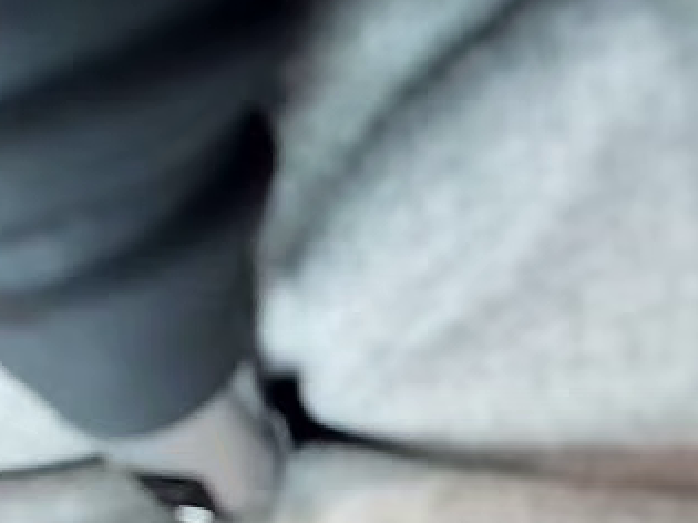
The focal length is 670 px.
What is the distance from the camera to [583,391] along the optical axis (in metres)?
0.080

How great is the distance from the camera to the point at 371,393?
86 mm

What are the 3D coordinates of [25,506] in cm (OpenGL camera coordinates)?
(-5.0, -3.7, -9.3)

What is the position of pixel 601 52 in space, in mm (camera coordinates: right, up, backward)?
(24, 20, -72)

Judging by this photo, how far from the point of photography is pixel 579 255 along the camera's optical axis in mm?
76

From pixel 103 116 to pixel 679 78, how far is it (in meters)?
0.055

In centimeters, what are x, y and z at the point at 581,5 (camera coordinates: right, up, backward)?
(2.2, 2.4, -7.2)

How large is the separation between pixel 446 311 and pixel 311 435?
34 millimetres

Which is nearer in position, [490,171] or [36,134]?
[36,134]

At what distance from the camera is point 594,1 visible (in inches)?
2.83

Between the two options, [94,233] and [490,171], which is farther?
[490,171]

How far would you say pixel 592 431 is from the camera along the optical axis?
0.082m

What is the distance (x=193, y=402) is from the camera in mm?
70

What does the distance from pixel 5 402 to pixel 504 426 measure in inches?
2.65

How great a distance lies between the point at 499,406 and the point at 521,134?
3.2 centimetres

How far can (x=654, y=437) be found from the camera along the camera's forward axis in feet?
0.263

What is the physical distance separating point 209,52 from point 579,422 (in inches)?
2.32

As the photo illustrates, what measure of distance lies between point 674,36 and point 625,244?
0.78 inches

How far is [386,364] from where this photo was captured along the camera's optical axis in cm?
8.3

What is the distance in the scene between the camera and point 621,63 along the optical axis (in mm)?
72

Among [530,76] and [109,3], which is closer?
[109,3]
